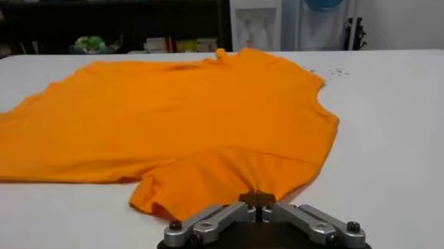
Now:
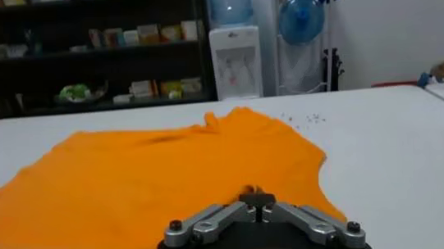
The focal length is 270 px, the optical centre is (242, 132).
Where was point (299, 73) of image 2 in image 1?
[319, 42]
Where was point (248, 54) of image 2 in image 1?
[268, 16]
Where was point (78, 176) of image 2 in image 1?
[94, 106]
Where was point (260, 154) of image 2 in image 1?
[279, 99]
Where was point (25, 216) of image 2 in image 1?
[42, 135]
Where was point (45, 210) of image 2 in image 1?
[62, 131]
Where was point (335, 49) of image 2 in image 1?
[360, 19]
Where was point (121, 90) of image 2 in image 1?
[136, 46]
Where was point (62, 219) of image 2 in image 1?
[78, 140]
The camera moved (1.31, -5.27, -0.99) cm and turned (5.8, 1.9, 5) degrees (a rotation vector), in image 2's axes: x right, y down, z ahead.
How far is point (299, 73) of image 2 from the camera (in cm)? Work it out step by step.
In image 1: (319, 42)
Lens distortion: small
With the camera's turn undone = (319, 42) rotated by (-5.8, -1.9, -5) degrees = (301, 66)
Parallax in y = 66 − 73 = -7 px, too small to triangulate
Depth by eye ≈ 205.2 cm
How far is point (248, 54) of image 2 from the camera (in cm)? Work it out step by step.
In image 1: (268, 16)
Lens distortion: small
With the camera's turn undone = (268, 16) rotated by (-5.8, -1.9, -5) degrees = (250, 46)
Parallax in y = 46 − 54 = -8 px, too small to triangulate
Depth by eye ≈ 164.4 cm
